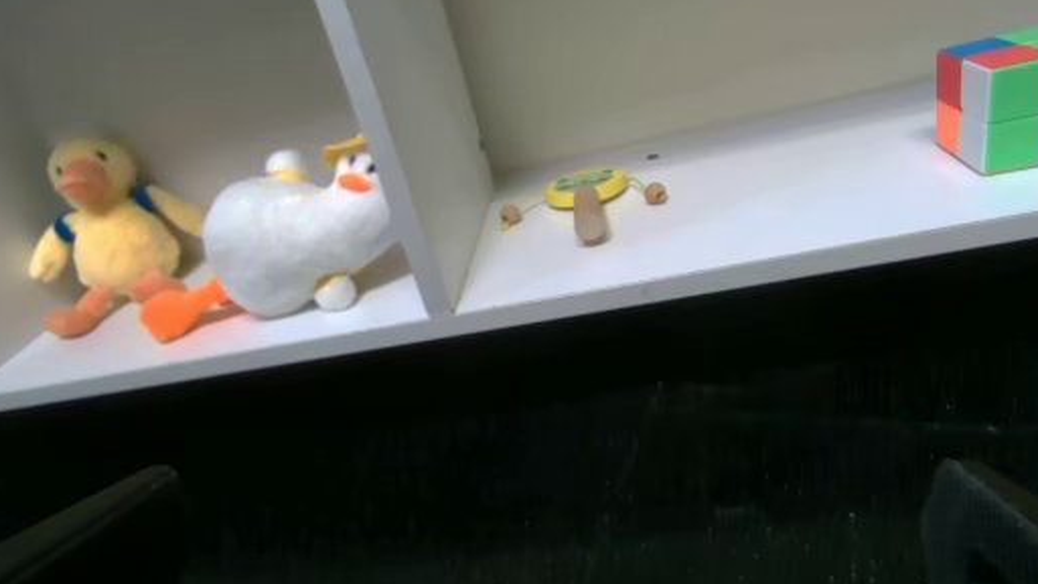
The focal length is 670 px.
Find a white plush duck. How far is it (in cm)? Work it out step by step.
Location: (294, 232)
Edge pixels: (248, 178), (275, 316)
Span in pixels = sqrt((275 - 248)^2 + (316 - 178)^2) = 141 px
Real span: about 7.6 cm
Depth = focal length * real span / span in pixels = 670 * 7.6 / 141 = 36.1 cm
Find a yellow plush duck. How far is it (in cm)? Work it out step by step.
Location: (114, 232)
Edge pixels: (101, 320), (131, 160)
Span in pixels = sqrt((131 - 101)^2 + (320 - 160)^2) = 163 px
Real span: about 11.3 cm
Depth = focal length * real span / span in pixels = 670 * 11.3 / 163 = 46.4 cm
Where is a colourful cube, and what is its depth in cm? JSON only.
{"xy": [1028, 82], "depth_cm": 28.2}
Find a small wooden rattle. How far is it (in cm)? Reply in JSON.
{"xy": [578, 193], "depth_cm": 38.9}
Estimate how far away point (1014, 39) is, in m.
0.311
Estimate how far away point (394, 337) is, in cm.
33.5
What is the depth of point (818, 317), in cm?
38.9
